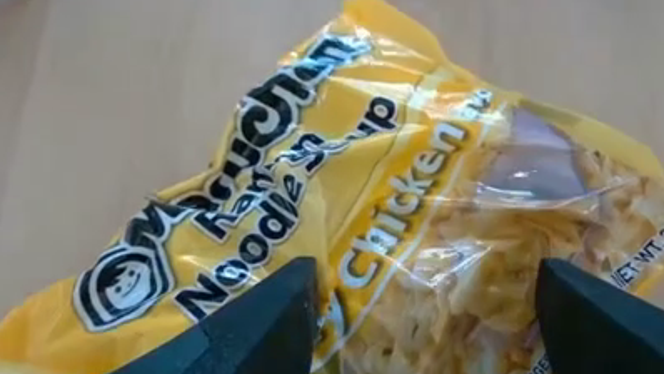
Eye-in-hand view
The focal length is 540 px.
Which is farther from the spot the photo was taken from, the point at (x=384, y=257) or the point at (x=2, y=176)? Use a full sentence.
Of the two, the point at (x=384, y=257) and the point at (x=2, y=176), the farther is the point at (x=2, y=176).

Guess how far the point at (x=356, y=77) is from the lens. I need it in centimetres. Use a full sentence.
The point at (x=356, y=77) appears at a camera distance of 12.1 cm.

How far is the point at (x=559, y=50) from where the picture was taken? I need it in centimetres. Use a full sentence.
Seen from the camera, the point at (x=559, y=50) lies at a depth of 14.9 cm.

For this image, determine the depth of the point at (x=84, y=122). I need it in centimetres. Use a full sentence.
The z-distance from the camera to the point at (x=84, y=122) is 15.7 cm.

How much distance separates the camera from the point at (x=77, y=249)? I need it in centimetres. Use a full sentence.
The point at (x=77, y=249) appears at a camera distance of 14.8 cm.

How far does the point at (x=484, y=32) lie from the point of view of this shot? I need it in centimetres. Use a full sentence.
Measured from the camera, the point at (x=484, y=32) is 15.2 cm away.

